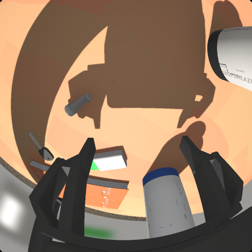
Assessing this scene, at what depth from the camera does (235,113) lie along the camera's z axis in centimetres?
10.3

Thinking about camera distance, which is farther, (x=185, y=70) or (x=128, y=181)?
(x=128, y=181)

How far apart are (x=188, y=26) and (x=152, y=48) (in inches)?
1.84

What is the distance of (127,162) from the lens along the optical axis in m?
0.143

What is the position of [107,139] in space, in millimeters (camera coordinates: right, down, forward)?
(-21, 15, 122)

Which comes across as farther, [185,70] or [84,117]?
[84,117]

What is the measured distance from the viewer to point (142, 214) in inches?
12.23

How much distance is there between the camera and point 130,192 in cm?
19.5

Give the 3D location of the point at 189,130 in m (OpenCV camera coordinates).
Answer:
(0.076, 0.005, 0.117)

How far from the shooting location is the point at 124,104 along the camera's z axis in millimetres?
101

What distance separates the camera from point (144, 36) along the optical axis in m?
0.069

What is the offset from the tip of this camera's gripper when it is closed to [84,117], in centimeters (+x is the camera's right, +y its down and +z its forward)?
(-5.6, -2.5, 0.8)

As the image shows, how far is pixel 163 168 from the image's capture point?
15.0 cm

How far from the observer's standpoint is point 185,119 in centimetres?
10.9

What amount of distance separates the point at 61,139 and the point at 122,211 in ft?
1.006

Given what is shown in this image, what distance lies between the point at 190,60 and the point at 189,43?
18 millimetres

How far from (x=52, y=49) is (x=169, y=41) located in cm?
10.7

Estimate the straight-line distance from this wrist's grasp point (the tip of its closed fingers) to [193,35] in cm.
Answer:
11.8

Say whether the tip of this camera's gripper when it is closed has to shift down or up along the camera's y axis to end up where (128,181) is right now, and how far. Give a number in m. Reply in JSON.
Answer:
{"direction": "down", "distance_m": 0.079}

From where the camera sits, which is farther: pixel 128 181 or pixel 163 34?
pixel 128 181

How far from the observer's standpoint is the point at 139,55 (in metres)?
0.078

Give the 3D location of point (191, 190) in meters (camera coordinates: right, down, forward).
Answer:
(0.167, 0.164, 0.214)

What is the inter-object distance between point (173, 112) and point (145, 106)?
0.030m

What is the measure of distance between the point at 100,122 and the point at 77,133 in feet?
0.106

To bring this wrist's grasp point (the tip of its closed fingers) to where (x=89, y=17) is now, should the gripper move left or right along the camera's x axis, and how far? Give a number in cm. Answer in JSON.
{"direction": "left", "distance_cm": 4.4}
